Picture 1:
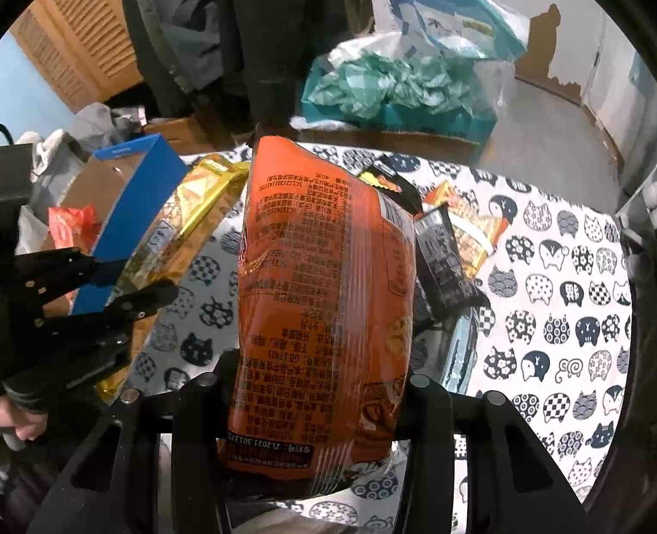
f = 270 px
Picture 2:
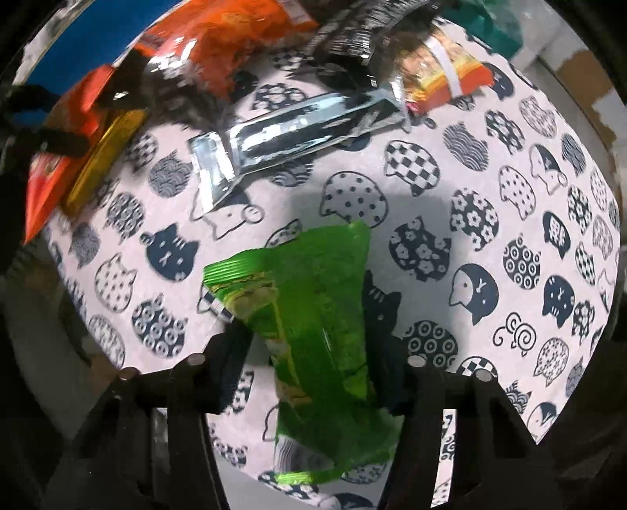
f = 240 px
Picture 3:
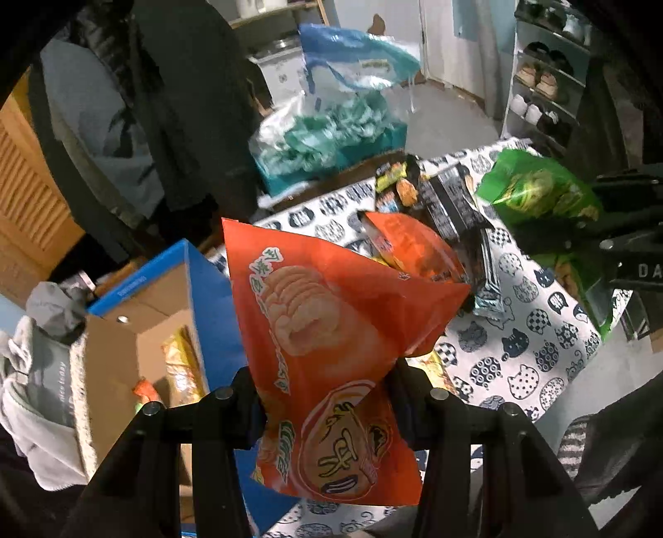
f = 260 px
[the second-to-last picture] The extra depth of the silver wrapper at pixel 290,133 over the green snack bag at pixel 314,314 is 31 mm.
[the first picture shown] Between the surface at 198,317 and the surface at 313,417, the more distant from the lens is the surface at 198,317.
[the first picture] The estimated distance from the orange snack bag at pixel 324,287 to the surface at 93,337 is 130 mm.
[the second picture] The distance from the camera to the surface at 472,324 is 122 mm.
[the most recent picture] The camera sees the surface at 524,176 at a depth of 97 mm.
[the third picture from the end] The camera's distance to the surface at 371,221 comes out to 89 mm.
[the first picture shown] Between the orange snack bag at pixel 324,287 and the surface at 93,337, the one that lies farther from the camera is the surface at 93,337.
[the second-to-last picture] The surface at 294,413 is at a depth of 82 mm.
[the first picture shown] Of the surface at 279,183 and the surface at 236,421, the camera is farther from the surface at 279,183.
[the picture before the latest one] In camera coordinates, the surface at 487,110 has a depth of 126 mm.
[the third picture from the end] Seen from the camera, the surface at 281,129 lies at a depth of 457 mm.
